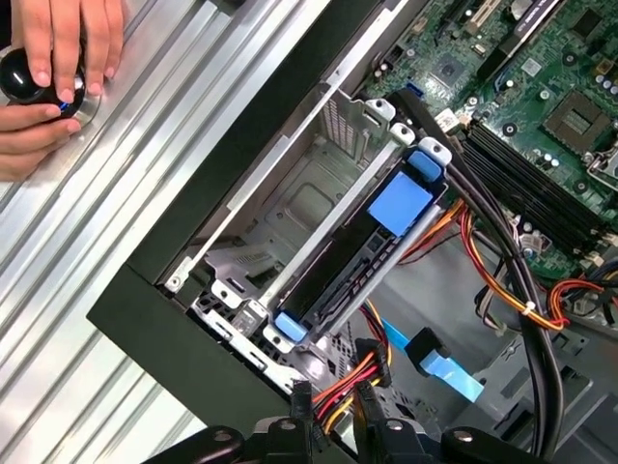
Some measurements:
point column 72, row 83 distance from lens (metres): 0.335
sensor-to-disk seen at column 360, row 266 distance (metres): 0.195
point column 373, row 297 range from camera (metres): 0.345
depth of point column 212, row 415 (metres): 0.183
